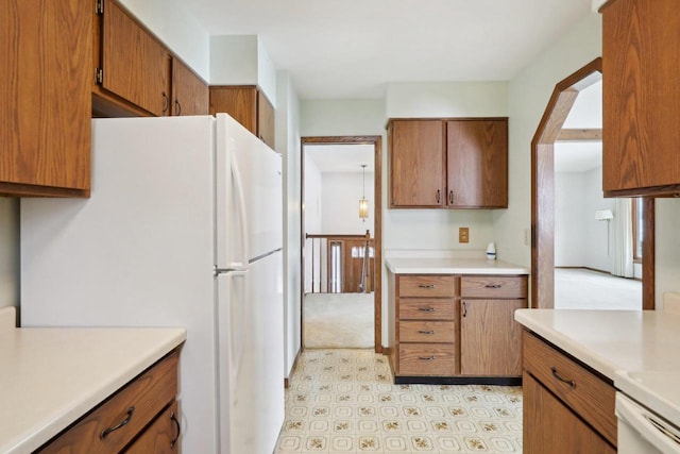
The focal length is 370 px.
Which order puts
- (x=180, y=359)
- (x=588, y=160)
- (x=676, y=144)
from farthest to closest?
(x=588, y=160) → (x=180, y=359) → (x=676, y=144)

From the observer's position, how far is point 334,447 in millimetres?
2039

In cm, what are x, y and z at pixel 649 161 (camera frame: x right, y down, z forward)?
(92, -20, 109)

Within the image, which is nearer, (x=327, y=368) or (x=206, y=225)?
(x=206, y=225)

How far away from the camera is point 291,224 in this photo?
2.96 metres

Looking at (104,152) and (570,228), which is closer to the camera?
(104,152)

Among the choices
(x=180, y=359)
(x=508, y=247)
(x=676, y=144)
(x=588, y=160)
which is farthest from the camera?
(x=588, y=160)

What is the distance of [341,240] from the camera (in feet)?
21.6

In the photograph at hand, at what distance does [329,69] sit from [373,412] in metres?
2.46

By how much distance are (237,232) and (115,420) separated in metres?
0.66

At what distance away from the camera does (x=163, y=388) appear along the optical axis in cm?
111

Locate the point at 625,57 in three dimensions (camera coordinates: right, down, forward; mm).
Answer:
(911, -540, 1173)

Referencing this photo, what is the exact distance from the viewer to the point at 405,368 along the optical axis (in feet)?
9.02

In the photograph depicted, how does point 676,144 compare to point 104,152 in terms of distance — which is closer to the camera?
point 676,144

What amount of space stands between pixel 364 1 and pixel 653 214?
1.68 metres

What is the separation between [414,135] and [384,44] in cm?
86

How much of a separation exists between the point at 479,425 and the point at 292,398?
124 cm

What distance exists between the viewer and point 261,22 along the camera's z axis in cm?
216

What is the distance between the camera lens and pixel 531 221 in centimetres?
264

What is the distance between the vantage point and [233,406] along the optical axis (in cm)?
127

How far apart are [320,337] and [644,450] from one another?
3326 millimetres

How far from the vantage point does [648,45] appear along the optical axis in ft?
3.57

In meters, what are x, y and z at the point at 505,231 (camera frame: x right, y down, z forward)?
(1.39, 0.04, 3.09)
